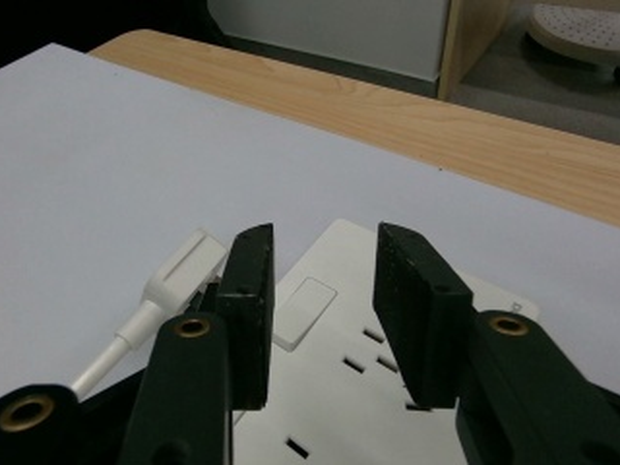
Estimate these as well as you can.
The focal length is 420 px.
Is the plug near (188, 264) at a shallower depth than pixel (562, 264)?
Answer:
Yes.
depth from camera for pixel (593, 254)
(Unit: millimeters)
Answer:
192
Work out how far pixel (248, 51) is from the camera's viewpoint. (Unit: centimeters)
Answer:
154.2
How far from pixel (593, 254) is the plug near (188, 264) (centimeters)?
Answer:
17.6
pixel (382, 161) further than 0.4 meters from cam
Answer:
No.
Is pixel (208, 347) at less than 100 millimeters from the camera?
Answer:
Yes.
